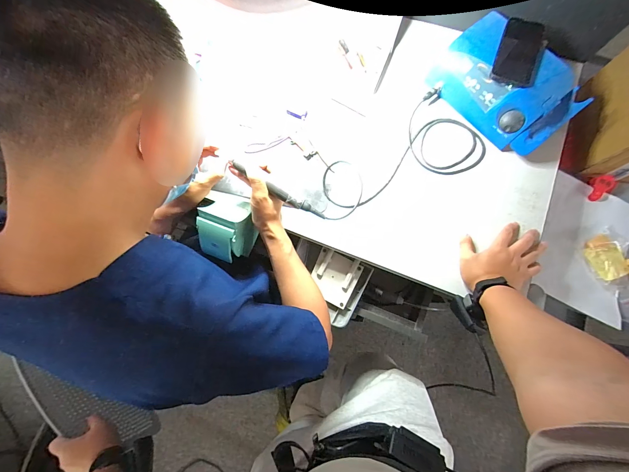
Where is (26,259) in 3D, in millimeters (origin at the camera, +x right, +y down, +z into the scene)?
(-276, 22, 271)

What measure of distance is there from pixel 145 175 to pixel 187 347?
19.0cm

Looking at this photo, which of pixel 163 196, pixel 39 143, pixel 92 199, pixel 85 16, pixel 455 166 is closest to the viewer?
pixel 85 16

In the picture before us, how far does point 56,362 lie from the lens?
290 millimetres

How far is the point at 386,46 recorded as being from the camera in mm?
655

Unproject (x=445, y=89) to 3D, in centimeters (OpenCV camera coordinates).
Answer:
(28.7, -32.1, 60.5)

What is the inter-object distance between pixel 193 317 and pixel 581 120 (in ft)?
3.180

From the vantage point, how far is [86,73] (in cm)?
22.3

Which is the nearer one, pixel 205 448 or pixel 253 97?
pixel 253 97

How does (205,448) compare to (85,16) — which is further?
(205,448)

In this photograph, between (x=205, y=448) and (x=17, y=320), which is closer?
(x=17, y=320)

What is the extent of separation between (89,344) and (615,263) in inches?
39.51

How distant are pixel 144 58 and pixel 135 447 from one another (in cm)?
64.8

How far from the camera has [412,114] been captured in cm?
60.4

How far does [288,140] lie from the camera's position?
602 millimetres

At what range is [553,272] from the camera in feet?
2.058

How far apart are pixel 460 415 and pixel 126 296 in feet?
4.970

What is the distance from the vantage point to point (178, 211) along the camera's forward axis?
21.35 inches

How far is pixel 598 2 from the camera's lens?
529 mm

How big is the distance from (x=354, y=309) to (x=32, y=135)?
21.28 inches

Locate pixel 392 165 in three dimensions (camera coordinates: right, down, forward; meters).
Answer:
(0.163, -0.149, 0.583)

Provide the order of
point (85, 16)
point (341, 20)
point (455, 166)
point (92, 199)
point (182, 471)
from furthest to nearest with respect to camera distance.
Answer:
1. point (182, 471)
2. point (341, 20)
3. point (455, 166)
4. point (92, 199)
5. point (85, 16)

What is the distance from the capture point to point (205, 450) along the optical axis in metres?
1.255
